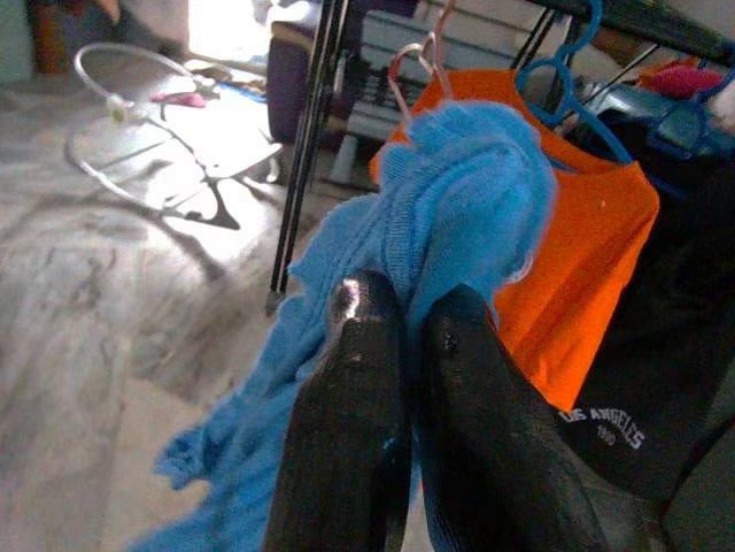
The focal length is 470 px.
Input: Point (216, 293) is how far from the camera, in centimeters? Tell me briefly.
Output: The image puts point (216, 293) at a depth of 112.2 cm.
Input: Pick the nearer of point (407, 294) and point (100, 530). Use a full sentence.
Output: Looking at point (407, 294) and point (100, 530), what sits nearer the lens is point (407, 294).
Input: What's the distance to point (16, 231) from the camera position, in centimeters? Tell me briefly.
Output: The range from the camera to point (16, 231) is 108.8 cm.
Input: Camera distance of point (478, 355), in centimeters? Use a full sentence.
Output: From the look of it, point (478, 355) is 6.7 cm from the camera.
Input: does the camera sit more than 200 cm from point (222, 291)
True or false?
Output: False.
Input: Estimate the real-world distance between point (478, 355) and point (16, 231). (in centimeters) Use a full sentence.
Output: In the real scene, point (478, 355) and point (16, 231) are separated by 133.1 cm, point to point.
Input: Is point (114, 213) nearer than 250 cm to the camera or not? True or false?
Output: True.
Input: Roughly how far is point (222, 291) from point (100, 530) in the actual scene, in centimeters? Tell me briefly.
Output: The distance from point (222, 291) to point (100, 530) is 55.8 cm.
